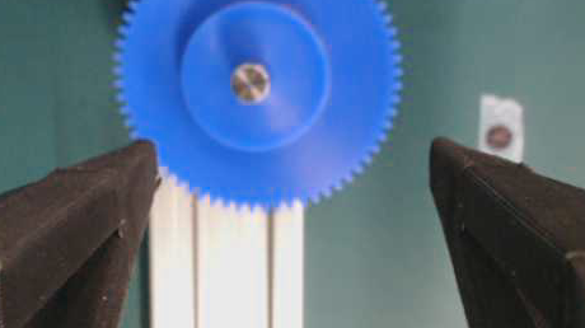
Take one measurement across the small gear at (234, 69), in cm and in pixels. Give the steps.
True span ≈ 10.0 cm
Endpoints: (116, 69), (399, 69)
Span in the image = 399 - 116 = 283 px
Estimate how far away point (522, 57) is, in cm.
33.7
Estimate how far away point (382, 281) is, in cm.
35.4
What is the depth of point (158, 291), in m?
0.34
